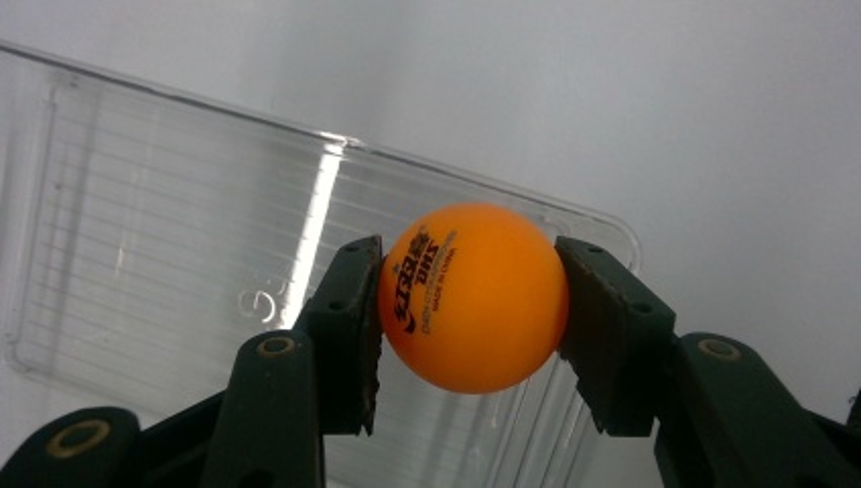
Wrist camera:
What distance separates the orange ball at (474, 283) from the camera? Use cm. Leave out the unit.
7.2
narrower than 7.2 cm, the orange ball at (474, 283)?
yes
